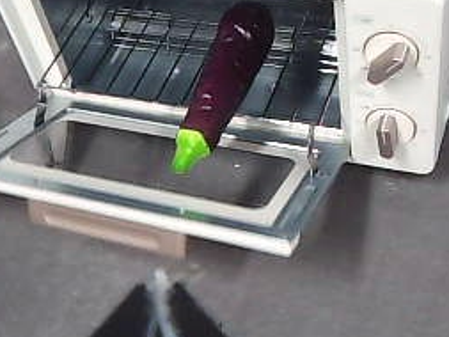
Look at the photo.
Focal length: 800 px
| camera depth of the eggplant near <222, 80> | 608 mm |
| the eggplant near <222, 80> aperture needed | 38 mm |
